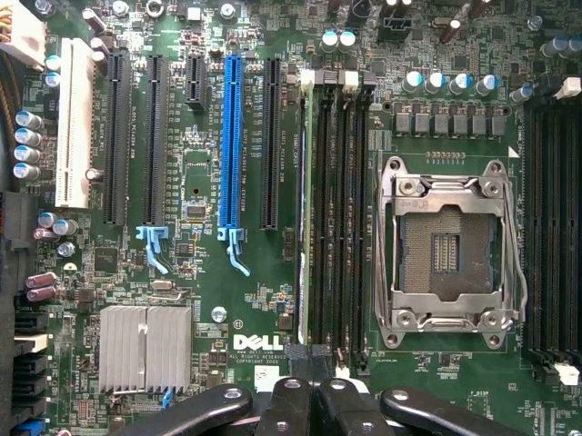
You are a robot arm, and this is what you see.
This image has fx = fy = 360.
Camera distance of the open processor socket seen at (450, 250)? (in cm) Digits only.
19.3

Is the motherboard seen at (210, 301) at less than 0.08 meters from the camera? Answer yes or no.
No.

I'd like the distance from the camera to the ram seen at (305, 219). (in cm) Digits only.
18.9

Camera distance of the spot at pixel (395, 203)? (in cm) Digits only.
18.9

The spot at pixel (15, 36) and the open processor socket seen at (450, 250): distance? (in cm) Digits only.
24.7

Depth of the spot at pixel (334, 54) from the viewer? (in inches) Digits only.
7.8

